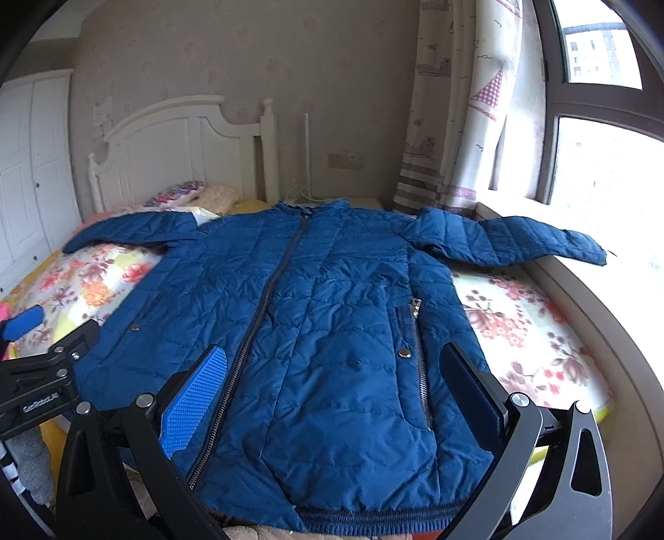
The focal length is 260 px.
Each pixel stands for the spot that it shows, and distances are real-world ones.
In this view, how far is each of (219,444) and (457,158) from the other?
723 mm

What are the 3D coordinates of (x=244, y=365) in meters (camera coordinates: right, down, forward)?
(-0.088, 0.088, 0.230)

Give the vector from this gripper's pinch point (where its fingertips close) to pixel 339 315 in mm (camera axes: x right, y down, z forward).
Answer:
(5, 10, 165)

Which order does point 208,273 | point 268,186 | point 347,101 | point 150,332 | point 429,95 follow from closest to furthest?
point 150,332 → point 208,273 → point 429,95 → point 347,101 → point 268,186

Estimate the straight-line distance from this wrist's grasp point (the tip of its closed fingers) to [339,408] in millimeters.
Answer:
88

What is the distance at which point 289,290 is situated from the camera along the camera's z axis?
332 mm

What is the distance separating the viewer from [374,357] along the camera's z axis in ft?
0.783

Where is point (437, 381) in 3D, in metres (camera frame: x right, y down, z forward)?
(0.101, 0.104, 0.222)

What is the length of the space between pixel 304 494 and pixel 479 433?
0.131 meters

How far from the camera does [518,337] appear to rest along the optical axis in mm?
269

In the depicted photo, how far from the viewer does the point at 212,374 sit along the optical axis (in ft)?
0.307

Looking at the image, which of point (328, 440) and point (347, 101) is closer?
point (328, 440)

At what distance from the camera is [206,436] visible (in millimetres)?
158

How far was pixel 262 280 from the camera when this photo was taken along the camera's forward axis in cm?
35.8

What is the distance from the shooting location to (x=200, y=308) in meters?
0.299

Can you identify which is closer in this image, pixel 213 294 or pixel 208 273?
pixel 213 294

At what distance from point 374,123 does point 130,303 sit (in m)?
1.229

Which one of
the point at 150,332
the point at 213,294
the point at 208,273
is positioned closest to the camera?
the point at 150,332

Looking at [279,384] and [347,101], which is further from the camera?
[347,101]

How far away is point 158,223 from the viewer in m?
0.508

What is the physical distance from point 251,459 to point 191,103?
1.528 meters

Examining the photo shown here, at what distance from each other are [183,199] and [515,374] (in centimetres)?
125.0

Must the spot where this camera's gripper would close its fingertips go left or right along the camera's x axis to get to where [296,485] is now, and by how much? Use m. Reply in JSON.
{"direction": "left", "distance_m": 0.027}

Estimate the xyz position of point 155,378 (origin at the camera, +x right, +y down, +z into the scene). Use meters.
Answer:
(-0.178, 0.102, 0.194)

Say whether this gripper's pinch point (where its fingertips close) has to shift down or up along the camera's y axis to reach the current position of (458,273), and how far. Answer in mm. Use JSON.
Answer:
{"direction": "up", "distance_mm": 40}

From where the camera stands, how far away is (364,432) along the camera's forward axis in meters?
0.165

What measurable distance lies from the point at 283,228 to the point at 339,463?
469 mm
